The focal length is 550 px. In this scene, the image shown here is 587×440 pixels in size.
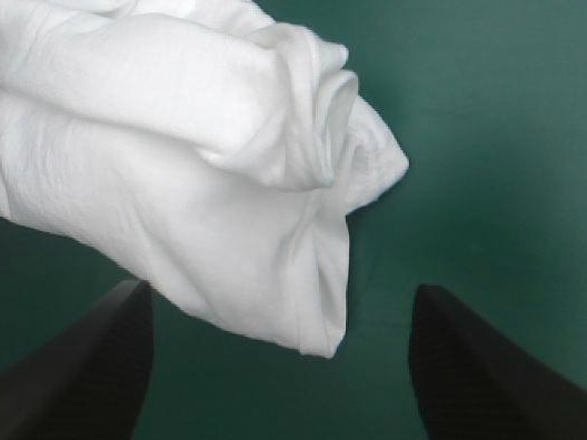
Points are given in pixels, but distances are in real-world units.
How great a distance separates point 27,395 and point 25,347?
0.758 ft

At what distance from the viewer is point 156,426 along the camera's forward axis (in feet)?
0.849

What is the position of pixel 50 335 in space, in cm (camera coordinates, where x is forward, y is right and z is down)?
(27.5, -12.0, 5.7)

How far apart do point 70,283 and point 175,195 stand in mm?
122

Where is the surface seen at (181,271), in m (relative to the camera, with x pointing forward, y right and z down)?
(0.186, -0.038, 0.017)

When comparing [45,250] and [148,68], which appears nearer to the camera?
[148,68]

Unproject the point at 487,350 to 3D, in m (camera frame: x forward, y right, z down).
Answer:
(0.093, 0.031, 0.021)

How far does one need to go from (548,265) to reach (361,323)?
0.071 metres

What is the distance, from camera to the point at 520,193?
0.199m

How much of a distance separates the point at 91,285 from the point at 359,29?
17.0 centimetres

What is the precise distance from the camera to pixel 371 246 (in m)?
0.218

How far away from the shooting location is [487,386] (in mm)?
87

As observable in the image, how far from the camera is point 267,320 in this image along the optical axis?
197 mm

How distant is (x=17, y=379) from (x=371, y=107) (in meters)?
0.164

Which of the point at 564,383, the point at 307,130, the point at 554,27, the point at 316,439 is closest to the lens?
the point at 564,383

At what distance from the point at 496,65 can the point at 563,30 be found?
0.077 ft

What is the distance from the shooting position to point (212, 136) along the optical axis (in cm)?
16.6

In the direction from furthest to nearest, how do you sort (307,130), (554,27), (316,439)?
1. (316,439)
2. (554,27)
3. (307,130)

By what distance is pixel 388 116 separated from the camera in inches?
8.31

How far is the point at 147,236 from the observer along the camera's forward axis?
0.184 meters

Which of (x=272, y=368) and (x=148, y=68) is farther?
(x=272, y=368)

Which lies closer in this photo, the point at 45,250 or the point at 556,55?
the point at 556,55

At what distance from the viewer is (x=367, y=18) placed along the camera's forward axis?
0.210 metres
